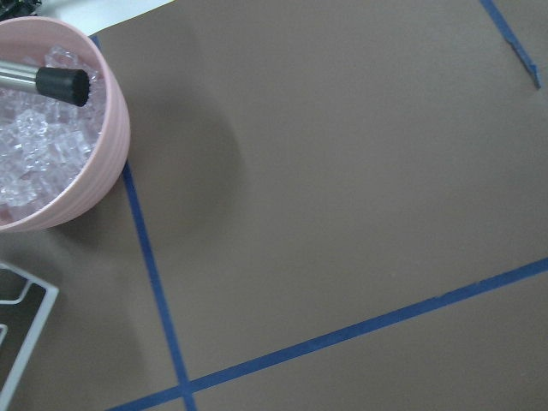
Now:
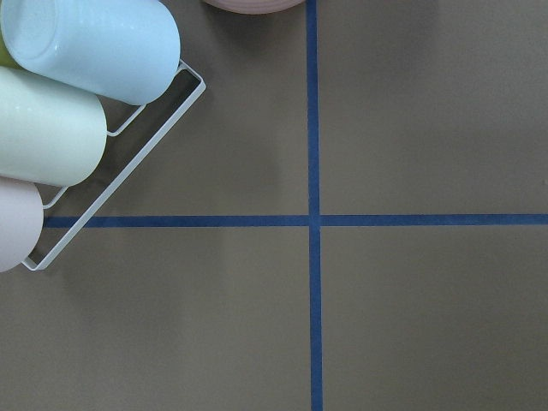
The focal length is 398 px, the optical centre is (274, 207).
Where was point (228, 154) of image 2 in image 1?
[91, 349]
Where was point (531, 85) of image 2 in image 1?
[347, 182]
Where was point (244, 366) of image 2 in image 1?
out of view
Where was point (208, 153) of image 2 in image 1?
[73, 354]
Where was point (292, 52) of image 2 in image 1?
[124, 231]
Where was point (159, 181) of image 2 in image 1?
[37, 395]
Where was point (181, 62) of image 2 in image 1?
[30, 277]
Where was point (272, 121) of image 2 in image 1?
[122, 302]
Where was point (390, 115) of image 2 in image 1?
[225, 259]
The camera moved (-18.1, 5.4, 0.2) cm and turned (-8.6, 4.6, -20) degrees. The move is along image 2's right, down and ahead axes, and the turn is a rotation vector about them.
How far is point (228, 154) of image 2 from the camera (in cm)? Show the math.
In image 1: (91, 349)
Lens distortion: small
Without the rotation = (91, 349) rotated by (8.6, -4.6, 20) degrees = (29, 214)
Shift in x = 29 - 228 = -199 px
Pixels from centre = 29 - 274 = -245 px
Depth = (focal length * move right - pixels from centre * move ahead) / shift = (398 * (-18.1) - (-245) * 0.2) / (-199) = (-7203.8 - (-49)) / (-199) = -7154.8 / (-199) = 36.0 cm
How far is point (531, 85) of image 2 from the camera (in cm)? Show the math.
In image 1: (347, 182)
Lens distortion: small
Without the rotation = (347, 182) rotated by (8.6, -4.6, 20) degrees = (330, 144)
Shift in x = 330 - 531 = -201 px
Pixels from centre = 330 - 274 = 56 px
Depth = (focal length * move right - pixels from centre * move ahead) / shift = (398 * (-18.1) - 56 * 0.2) / (-201) = (-7203.8 - 11.2) / (-201) = -7215 / (-201) = 35.9 cm
